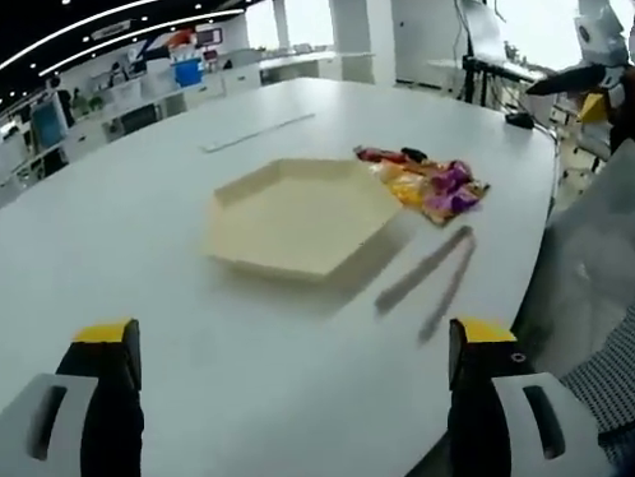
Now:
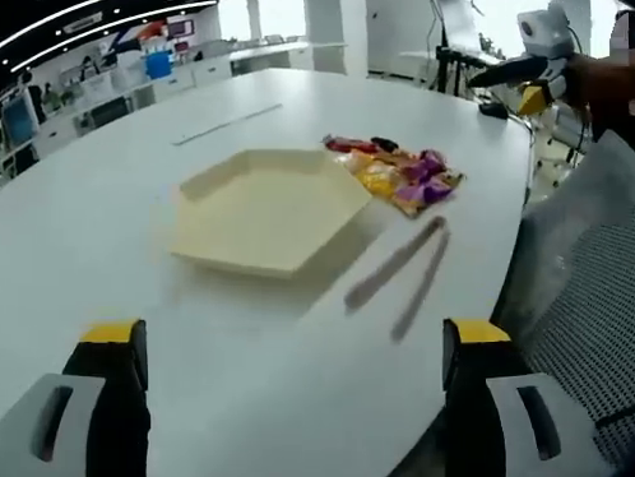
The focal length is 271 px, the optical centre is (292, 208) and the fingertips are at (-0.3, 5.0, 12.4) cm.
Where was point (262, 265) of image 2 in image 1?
[295, 269]
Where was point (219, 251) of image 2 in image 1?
[253, 255]
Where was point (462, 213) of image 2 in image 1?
[488, 223]
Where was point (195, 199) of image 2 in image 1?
[228, 205]
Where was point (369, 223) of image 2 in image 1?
[398, 231]
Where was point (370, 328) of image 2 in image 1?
[396, 333]
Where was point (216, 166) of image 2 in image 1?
[249, 174]
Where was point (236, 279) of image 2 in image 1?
[268, 282]
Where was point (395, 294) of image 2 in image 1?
[422, 300]
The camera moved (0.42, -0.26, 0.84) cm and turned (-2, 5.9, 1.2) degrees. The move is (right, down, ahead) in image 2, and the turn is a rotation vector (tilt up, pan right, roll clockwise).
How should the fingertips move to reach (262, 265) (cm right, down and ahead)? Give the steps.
Match in image 1: (295, 269)
Lens distortion: small
Corrected for the turn = (295, 269) rotated by (2, -5.9, -1.2) degrees = (268, 260)
Shift in x = 268 − 262 = 6 px, too small to triangulate
Estimated depth ≈ 20.1 cm
Right of the camera ≈ -2.3 cm
Down from the camera ≈ 4.4 cm
From the fingertips = (right, down, depth) − fingertips = (-2.3, 4.4, 20.1) − (-0.3, 5.0, 12.4) = (-2.0, -0.6, 7.7) cm
Would closing now pinch that exact spot? no
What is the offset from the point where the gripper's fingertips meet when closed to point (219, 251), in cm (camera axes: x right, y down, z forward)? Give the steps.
Match in image 1: (253, 255)
Lens distortion: small
Corrected for the turn = (253, 255) rotated by (2, -5.9, -1.2) degrees = (225, 247)
Shift in x = 225 − 219 = 6 px, too small to triangulate
Estimated depth ≈ 25.3 cm
Right of the camera ≈ -7.0 cm
Down from the camera ≈ 4.2 cm
From the fingertips = (right, down, depth) − fingertips = (-7.0, 4.2, 25.3) − (-0.3, 5.0, 12.4) = (-6.7, -0.8, 12.9) cm
Would closing now pinch that exact spot? no
